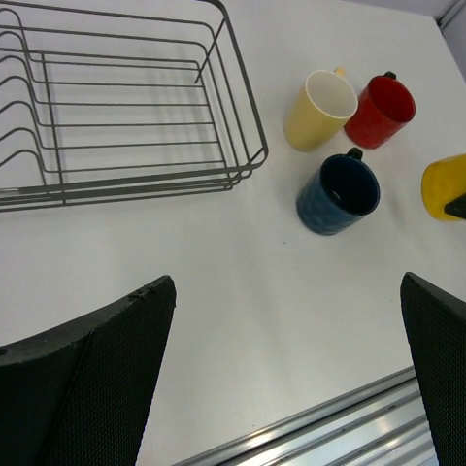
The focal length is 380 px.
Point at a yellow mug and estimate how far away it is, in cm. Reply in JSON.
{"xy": [310, 118], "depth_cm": 51.1}
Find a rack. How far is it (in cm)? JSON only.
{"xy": [114, 104], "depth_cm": 48.5}
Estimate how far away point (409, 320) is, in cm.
13.5
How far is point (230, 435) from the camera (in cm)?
40.5
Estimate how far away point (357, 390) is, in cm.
48.0
